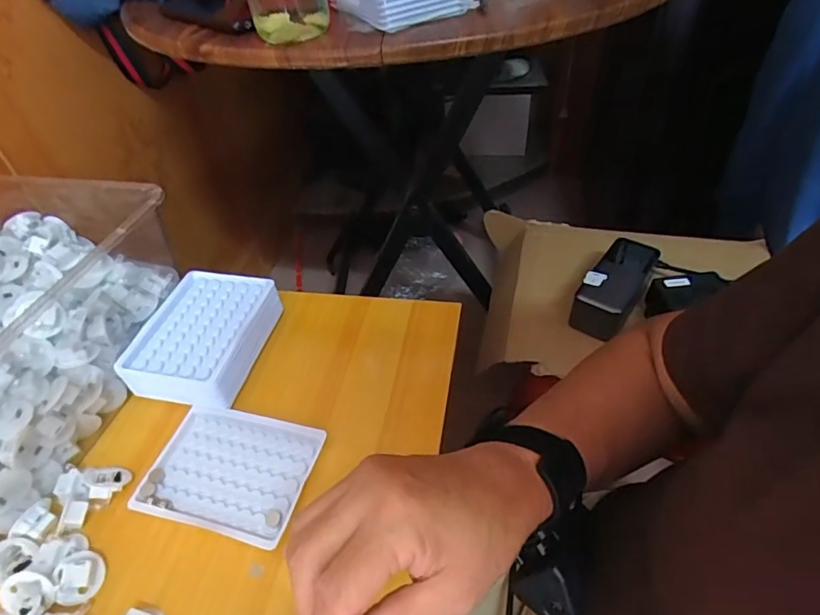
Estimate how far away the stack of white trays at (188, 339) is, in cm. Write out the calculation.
Edge pixels: (235, 274), (163, 401)
Physical size ≈ 13.8 cm
Size in the image = √((235 - 163)² + (401 - 274)²) = 146 px
Focal length ≈ 490 px
Depth = focal length · physical size / size in the image = 490 · 13.8 / 146 = 46.3 cm
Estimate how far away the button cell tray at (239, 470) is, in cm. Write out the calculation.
Edge pixels: (128, 508), (325, 432)
Physical size ≈ 17.0 cm
Size in the image = √((325 - 128)² + (508 - 432)²) = 211 px
Depth = focal length · physical size / size in the image = 490 · 17.0 / 211 = 39.5 cm
